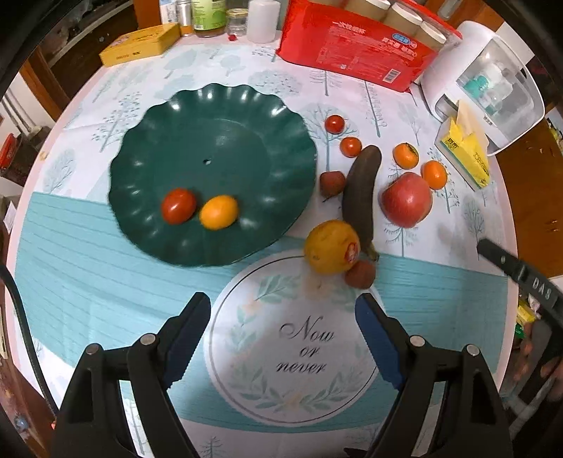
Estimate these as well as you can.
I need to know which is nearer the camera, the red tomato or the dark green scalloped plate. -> red tomato
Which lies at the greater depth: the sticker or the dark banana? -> dark banana
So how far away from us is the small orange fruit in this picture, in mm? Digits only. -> 188
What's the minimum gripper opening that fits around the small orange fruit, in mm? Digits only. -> 38
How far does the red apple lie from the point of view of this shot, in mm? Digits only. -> 200
